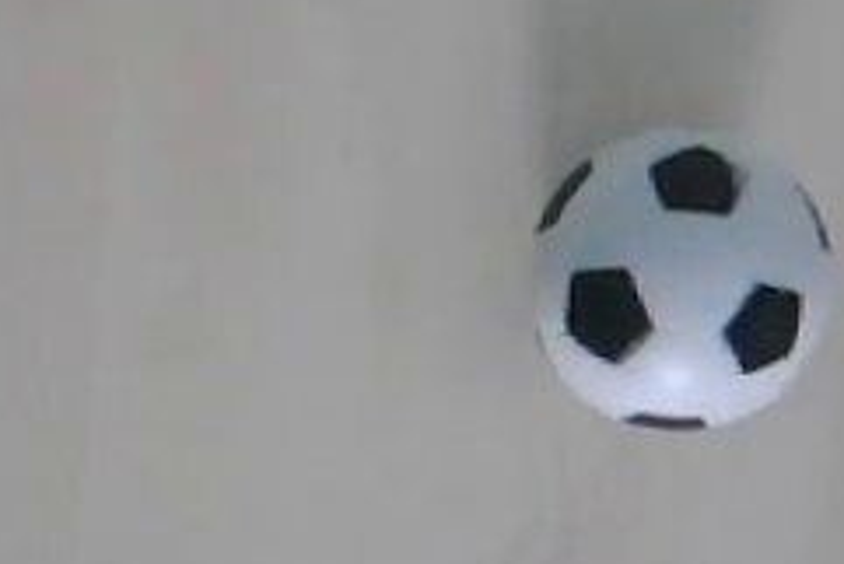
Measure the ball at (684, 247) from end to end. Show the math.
Physical span ~ 3.4 cm
Edges: (684, 131), (684, 429)
Span in pixels = 429 - 131 = 298 px
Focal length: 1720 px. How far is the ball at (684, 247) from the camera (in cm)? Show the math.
Distance = focal length * physical span / span in pixels = 1720 * 3.4 / 298 = 19.6 cm
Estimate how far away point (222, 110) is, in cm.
20.7
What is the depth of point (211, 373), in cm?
21.2
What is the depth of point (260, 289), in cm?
21.2
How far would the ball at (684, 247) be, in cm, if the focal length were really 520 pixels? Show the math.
Distance = focal length * physical span / span in pixels = 520 * 3.4 / 298 = 5.9 cm
